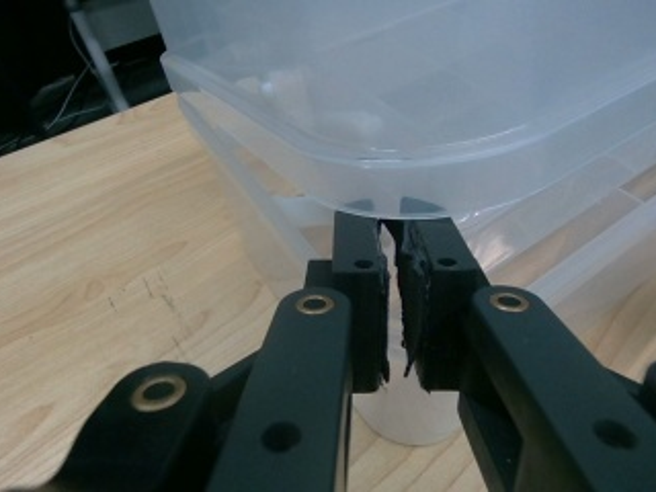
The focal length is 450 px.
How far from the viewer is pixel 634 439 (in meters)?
0.05

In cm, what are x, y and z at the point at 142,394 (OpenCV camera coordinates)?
(-2.5, 2.0, 6.2)

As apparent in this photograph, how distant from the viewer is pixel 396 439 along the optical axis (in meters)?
0.19

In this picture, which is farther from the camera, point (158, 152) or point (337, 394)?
point (158, 152)

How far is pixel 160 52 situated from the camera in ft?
6.27

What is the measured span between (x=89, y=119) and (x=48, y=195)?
1.47 meters

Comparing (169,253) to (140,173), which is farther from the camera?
(140,173)

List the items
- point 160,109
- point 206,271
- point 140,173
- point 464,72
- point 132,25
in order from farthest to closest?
point 132,25, point 160,109, point 140,173, point 206,271, point 464,72

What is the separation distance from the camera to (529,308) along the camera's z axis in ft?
0.25

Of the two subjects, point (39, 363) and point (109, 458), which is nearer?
point (109, 458)

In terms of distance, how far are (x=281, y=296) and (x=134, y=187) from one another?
0.513 ft

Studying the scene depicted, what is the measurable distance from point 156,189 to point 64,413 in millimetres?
160

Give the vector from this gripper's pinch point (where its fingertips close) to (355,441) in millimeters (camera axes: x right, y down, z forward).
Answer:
(-5, 84, 83)

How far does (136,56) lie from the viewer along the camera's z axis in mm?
1874

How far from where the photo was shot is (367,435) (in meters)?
0.20

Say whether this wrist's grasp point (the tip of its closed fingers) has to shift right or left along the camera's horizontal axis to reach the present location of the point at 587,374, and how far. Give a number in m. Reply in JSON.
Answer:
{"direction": "right", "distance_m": 0.019}

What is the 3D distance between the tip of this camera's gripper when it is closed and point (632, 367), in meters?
0.17

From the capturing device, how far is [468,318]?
0.263 ft

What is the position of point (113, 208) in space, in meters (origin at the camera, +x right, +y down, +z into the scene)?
(-0.146, -0.026, 0.314)

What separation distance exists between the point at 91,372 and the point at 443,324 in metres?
0.21

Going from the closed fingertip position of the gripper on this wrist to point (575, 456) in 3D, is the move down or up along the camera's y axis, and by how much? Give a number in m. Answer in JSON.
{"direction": "down", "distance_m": 0.021}

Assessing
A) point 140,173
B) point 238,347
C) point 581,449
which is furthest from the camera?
point 140,173

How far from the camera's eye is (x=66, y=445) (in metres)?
0.21

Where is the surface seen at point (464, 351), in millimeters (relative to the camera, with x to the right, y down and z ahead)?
(27, 21, 85)

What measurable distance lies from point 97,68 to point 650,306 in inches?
64.42

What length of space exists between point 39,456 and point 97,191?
0.606ft

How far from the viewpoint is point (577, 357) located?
6.3 centimetres
